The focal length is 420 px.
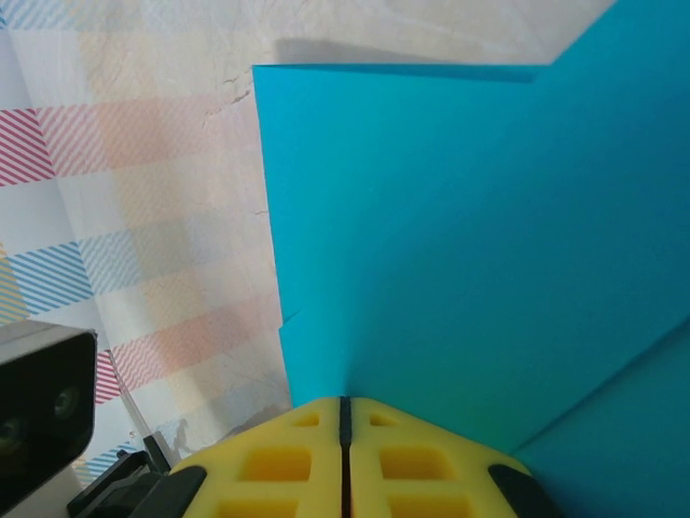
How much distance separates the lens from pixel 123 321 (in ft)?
1.255

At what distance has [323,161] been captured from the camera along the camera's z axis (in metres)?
0.076

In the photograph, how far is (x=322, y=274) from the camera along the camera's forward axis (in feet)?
0.284

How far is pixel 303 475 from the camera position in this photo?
7.0cm

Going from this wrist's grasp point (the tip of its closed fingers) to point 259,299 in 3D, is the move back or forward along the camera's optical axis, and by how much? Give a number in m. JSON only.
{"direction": "forward", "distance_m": 0.031}

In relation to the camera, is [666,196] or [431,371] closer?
[666,196]

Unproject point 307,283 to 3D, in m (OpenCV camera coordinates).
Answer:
(-0.007, 0.005, 0.092)

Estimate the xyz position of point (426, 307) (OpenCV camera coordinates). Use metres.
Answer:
(0.014, 0.007, 0.067)

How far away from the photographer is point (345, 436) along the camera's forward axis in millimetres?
72

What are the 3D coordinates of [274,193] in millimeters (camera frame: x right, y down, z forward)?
(-14, -15, 93)

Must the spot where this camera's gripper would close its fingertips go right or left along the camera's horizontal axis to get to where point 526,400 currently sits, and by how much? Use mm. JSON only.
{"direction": "right", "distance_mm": 24}

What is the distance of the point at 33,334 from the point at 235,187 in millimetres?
75

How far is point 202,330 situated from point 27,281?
51.4cm

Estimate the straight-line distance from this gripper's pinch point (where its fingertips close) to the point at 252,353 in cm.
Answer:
5.8

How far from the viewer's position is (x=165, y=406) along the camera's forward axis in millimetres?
334

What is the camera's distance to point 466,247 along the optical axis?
0.189 feet

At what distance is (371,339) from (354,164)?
0.108 feet

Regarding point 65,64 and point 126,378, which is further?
point 126,378

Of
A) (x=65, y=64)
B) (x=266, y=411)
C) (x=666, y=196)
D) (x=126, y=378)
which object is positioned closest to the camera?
(x=666, y=196)

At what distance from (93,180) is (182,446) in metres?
0.207

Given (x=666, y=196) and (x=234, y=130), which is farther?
(x=234, y=130)

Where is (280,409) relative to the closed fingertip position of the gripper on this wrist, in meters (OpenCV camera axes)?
(-0.020, 0.013, 0.043)

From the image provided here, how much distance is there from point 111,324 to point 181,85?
16.88 inches

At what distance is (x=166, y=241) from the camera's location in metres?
0.186

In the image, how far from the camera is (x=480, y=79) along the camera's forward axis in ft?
0.165

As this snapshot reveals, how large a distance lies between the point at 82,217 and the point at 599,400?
0.451 metres

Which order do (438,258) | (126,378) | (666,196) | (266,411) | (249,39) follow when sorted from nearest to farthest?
(666,196), (438,258), (249,39), (266,411), (126,378)
